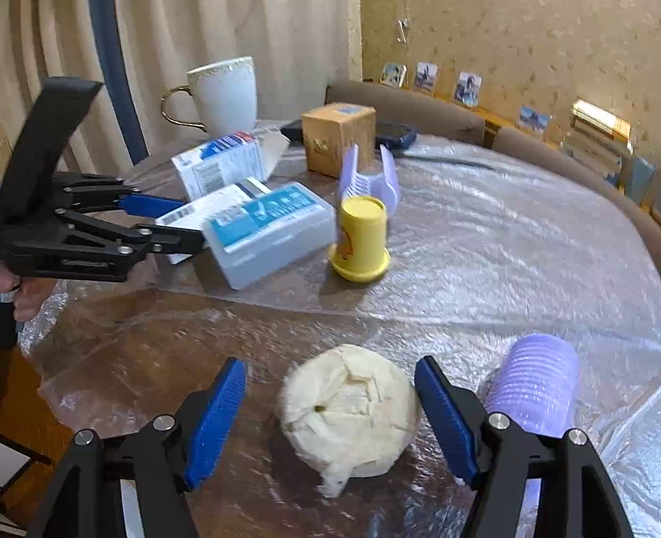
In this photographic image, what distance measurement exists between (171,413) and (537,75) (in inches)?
54.87

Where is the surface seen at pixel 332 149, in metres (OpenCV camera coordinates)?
(0.001, -0.106, 0.247)

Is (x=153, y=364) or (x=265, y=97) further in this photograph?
(x=265, y=97)

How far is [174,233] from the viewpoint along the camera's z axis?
0.175 meters

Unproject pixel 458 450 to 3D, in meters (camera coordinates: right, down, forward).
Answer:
(0.036, 0.051, 0.066)

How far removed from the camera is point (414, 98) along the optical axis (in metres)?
1.063

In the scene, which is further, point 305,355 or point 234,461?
point 305,355

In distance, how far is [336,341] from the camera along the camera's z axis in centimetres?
14.7

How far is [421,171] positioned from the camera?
26.8 cm

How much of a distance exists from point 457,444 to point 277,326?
0.365 ft

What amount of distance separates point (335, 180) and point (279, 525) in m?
0.256

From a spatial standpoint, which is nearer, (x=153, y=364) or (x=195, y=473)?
(x=195, y=473)

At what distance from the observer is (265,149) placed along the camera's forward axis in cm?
25.3

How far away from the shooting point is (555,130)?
808 mm

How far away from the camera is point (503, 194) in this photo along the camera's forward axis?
24.1 centimetres

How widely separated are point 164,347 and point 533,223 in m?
0.292

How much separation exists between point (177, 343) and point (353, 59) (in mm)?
1764

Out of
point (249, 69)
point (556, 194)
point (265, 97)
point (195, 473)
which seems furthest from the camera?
point (265, 97)

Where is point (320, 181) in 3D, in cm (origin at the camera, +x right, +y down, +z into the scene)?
(-0.9, -8.0, 26.3)

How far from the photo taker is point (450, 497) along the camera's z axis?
8.8 centimetres

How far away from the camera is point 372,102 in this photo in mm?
1200

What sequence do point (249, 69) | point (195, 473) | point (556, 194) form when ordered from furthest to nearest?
point (249, 69)
point (556, 194)
point (195, 473)

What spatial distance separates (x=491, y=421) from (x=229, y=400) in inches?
3.42
